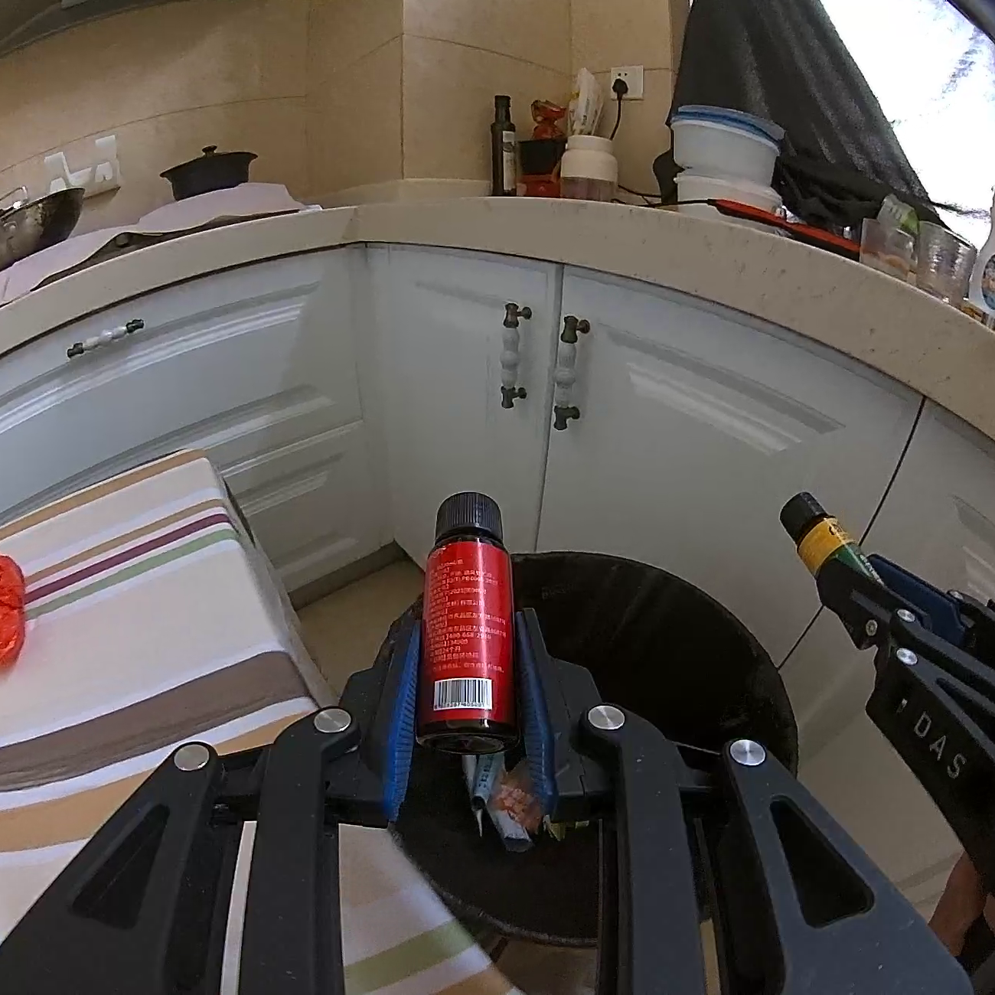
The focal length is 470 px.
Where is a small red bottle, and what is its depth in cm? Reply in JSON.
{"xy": [467, 682], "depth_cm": 9.8}
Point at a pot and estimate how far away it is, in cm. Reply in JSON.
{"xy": [216, 171], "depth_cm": 59.8}
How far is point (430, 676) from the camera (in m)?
0.101
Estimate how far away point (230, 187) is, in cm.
63.8
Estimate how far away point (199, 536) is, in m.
0.257
